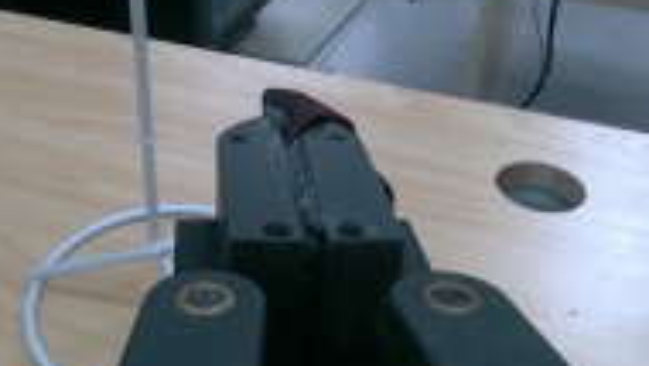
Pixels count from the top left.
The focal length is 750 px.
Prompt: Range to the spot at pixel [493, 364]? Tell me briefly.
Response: 66 millimetres, roughly.

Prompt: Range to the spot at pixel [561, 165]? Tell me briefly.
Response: 472 millimetres, roughly.

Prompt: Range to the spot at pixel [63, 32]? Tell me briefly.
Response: 595 millimetres, roughly.

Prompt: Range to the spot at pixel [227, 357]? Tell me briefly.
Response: 64 millimetres, roughly.

